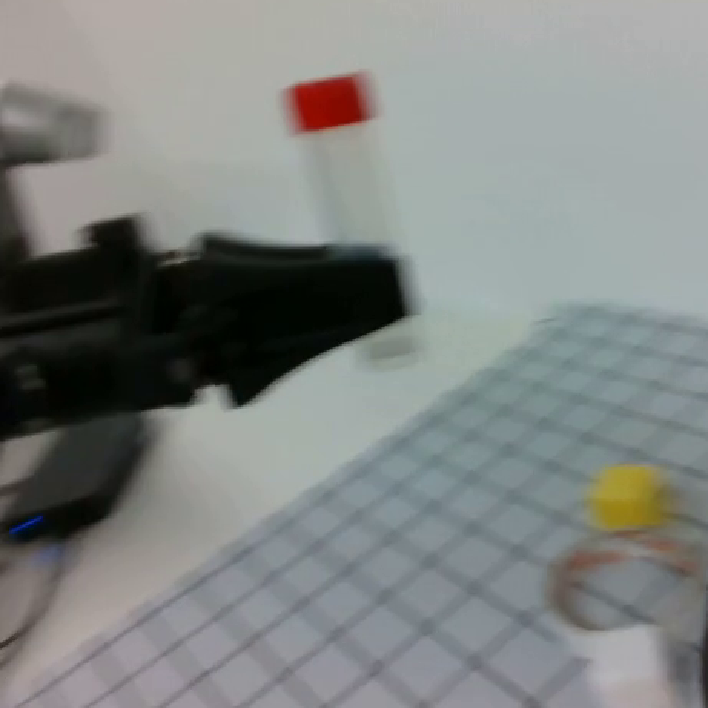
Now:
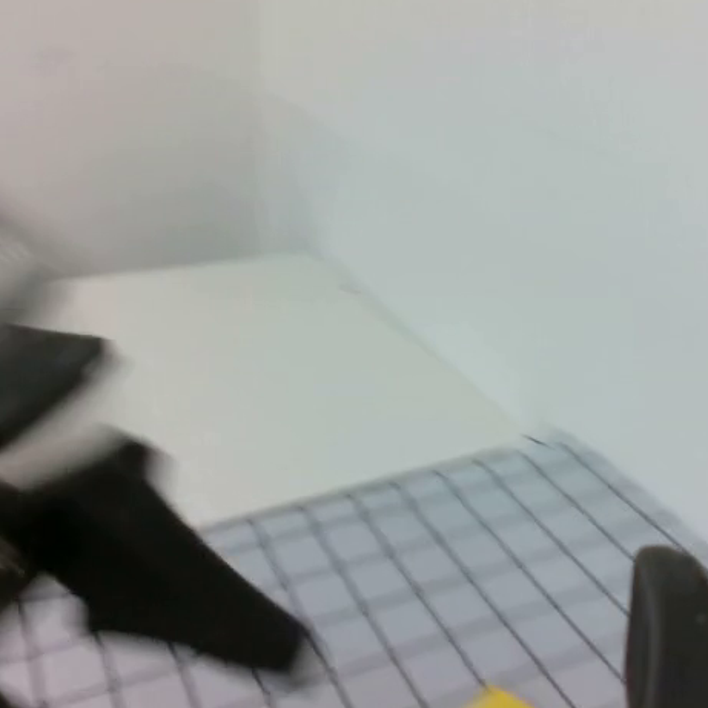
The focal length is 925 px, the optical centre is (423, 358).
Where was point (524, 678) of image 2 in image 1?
[597, 452]
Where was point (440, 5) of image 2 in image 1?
out of view
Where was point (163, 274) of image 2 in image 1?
hidden
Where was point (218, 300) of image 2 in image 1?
hidden
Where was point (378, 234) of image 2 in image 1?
[326, 207]
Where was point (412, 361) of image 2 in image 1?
hidden
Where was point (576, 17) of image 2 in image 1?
out of view
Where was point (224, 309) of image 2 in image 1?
hidden
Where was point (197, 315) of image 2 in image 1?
hidden
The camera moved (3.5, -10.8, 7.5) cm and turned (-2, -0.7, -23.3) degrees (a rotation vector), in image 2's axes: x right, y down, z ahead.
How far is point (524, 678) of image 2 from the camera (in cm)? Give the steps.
Match in image 1: (597, 452)
Lens distortion: small
Corrected for the turn = (597, 452) rotated by (2, 0.7, 23.3) degrees = (563, 484)
Disparity in y = 484 − 678 = -194 px
Pixels from centre = 484 − 358 = 126 px
Depth = (focal length × move down − pixels from centre × move ahead) / disparity = (925 × (-10.8) − 126 × 7.5) / (-194) = (-9990 − 945) / (-194) = -10935 / (-194) = 56.4 cm
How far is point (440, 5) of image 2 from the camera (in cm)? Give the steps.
Match in image 1: out of view, so can't triangulate
Depth by eye ≈ 83.4 cm
